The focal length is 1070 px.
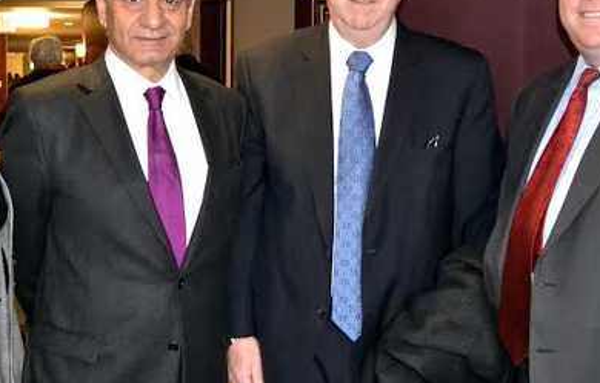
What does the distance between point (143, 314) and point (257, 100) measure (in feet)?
1.95

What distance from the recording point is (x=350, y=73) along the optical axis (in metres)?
2.50

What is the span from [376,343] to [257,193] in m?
0.45

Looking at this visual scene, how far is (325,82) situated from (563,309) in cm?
78

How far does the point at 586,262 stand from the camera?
6.91 ft

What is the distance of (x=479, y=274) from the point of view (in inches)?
94.2

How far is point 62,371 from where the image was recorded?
2383mm

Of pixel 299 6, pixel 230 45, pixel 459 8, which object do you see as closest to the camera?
pixel 459 8

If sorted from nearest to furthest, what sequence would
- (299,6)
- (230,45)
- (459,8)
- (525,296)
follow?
1. (525,296)
2. (459,8)
3. (299,6)
4. (230,45)

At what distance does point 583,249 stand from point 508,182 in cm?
37

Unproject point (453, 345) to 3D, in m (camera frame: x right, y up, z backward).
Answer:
(0.34, -0.34, -2.37)

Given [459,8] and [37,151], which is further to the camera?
[459,8]

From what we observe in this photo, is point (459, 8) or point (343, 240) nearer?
point (343, 240)

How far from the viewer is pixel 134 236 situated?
2.34 m

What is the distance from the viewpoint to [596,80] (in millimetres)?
2263

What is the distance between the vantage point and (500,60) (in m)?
3.11

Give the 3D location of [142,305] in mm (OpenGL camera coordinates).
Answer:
(-347, -251, -2354)

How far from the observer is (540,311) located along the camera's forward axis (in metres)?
2.17

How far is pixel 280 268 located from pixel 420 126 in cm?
46

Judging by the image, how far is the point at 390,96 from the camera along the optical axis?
8.13 feet

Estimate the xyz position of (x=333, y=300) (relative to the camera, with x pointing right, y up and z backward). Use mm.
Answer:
(76, -251, -2461)

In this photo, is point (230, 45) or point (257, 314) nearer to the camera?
point (257, 314)

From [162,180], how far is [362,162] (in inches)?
17.9
